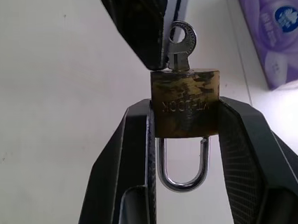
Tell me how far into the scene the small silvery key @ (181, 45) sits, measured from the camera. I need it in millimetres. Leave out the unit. 93
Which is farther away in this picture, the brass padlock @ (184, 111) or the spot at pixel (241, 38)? spot at pixel (241, 38)
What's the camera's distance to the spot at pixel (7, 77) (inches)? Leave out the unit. 6
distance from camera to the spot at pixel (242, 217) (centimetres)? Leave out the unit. 7
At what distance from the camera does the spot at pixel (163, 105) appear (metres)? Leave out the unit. 0.09
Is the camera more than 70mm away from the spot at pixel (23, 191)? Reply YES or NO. YES
